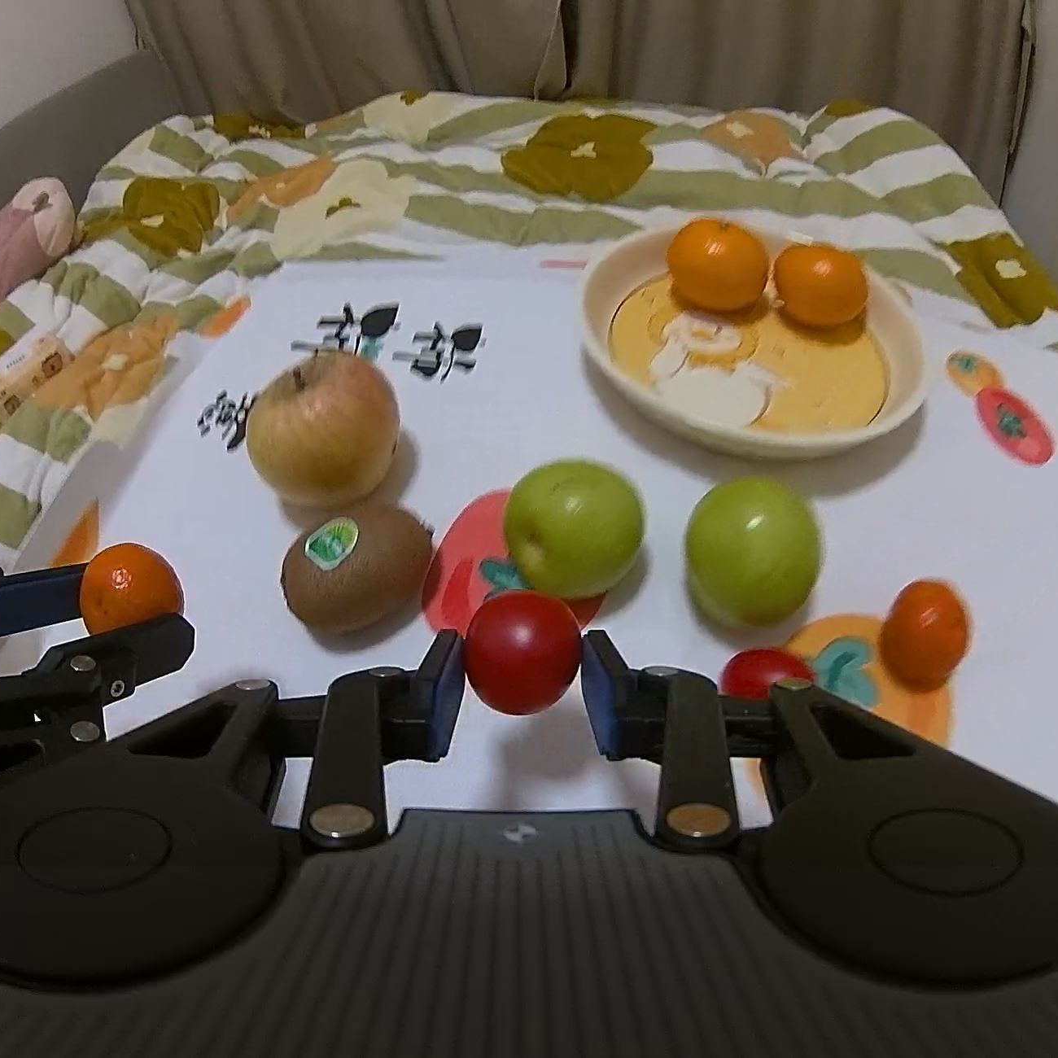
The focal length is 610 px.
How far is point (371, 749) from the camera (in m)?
0.073
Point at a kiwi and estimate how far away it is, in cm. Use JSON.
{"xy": [356, 570], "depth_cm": 22.1}
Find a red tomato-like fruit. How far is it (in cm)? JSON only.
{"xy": [523, 652], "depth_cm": 13.2}
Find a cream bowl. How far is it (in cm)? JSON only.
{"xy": [908, 391], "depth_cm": 25.4}
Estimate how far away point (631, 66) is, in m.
1.046
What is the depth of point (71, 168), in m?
0.912
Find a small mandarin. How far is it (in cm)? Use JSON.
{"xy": [924, 633], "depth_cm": 18.3}
